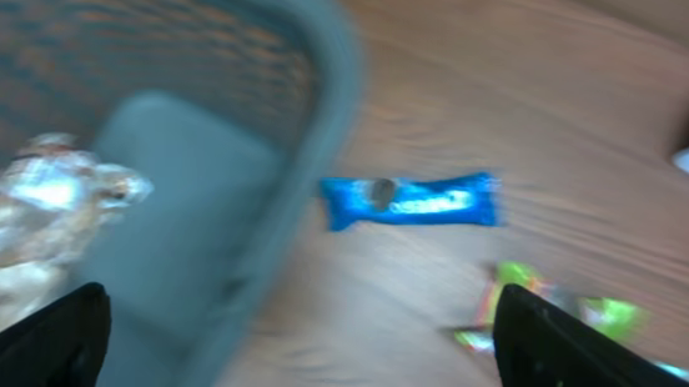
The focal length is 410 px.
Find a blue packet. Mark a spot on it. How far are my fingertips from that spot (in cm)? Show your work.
Where the fingertips would meet: pixel (291, 307), depth ≈ 9.5 cm
Blue packet: pixel (398, 200), depth ≈ 44.2 cm
Ahead = object depth - fingertip depth = 44.2 - 9.5 = 34.7 cm
Right of the fingertips ≈ 11.3 cm
Down from the fingertips ≈ 0.6 cm
Distance = sqrt(ahead^2 + right^2 + down^2) = sqrt(34.7^2 + 11.3^2 + 0.6^2) = 36.5 cm
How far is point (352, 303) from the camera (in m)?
0.448
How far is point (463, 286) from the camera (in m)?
0.447
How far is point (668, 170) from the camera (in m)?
0.468
